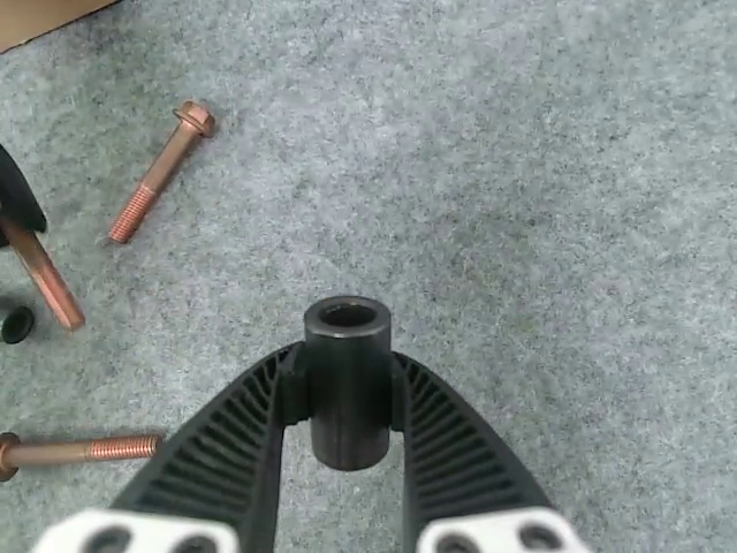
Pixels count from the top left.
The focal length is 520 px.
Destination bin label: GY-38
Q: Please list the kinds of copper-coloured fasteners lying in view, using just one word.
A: Bolts
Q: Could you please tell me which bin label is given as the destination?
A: The destination bin label is GY-38.
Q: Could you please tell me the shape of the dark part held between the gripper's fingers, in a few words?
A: A hollow cylinder
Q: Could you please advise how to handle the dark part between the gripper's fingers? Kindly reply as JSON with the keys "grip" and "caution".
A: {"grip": "Hold it by its outer sides with even, steady pressure", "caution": "Keep it upright and avoid letting it slip or roll away"}
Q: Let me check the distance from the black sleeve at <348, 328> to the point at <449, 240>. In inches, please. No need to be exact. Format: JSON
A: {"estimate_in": 5}
